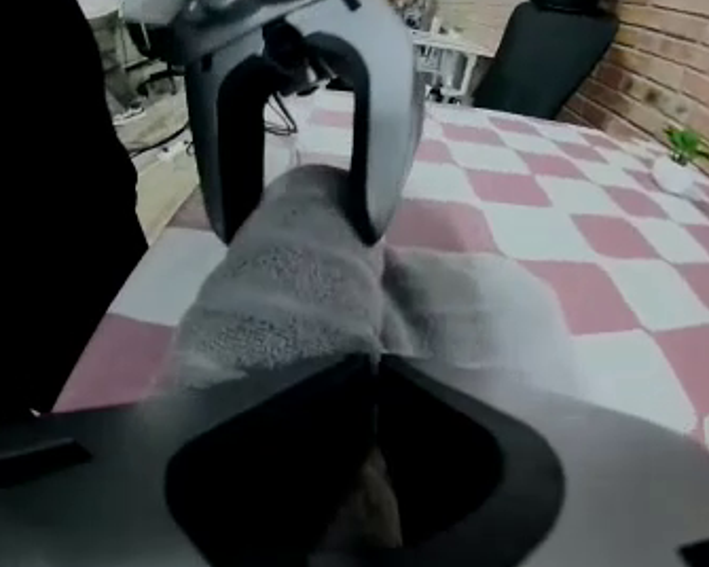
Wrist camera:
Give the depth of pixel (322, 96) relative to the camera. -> 42.9 cm
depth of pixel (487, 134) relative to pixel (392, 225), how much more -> 15.0 cm
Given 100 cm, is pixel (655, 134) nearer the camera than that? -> yes
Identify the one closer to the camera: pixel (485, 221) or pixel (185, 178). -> pixel (485, 221)
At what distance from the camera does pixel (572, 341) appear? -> 16.4 cm
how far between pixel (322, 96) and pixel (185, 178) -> 143.0 cm
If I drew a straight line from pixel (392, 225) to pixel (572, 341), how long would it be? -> 14.1 cm
